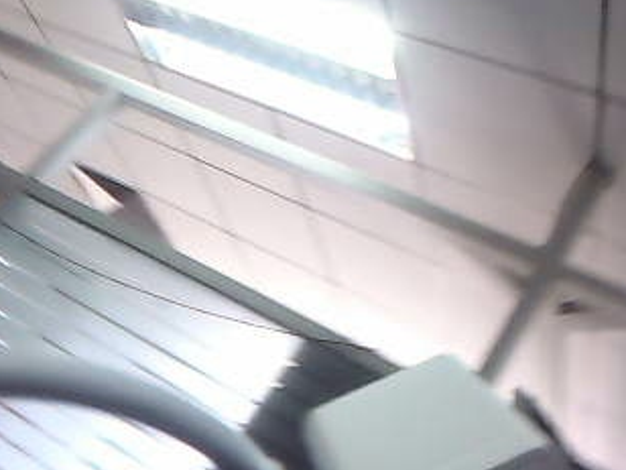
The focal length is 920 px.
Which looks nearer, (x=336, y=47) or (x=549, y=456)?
(x=549, y=456)

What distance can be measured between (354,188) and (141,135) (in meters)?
1.310

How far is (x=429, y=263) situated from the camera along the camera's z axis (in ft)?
9.537

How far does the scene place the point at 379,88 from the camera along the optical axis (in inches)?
95.48

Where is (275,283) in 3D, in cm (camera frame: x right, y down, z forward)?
(-15.0, 19.4, 376.0)

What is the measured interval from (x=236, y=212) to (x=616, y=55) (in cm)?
187.7

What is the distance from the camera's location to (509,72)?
81.23 inches

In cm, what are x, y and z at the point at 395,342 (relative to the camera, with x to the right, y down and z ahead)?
(31.4, 40.8, 354.8)

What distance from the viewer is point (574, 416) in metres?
3.104

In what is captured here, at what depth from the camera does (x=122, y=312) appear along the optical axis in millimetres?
2262

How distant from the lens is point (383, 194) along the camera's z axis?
2315 mm

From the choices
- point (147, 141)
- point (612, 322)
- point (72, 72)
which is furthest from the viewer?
point (147, 141)

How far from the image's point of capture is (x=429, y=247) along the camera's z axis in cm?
281.8

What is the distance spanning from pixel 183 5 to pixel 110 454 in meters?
1.289

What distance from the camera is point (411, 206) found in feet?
7.395

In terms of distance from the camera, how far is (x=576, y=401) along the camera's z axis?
3.030m

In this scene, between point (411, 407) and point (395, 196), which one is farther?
point (395, 196)

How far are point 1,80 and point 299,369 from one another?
6.950 feet

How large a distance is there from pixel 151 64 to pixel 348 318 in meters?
1.249

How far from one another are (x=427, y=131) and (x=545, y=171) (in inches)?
13.62

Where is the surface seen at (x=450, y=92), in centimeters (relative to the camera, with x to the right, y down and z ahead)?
(34.0, -35.2, 225.1)

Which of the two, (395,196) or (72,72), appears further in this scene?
(72,72)

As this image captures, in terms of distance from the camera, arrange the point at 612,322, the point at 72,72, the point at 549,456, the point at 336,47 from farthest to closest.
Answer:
1. the point at 72,72
2. the point at 336,47
3. the point at 612,322
4. the point at 549,456
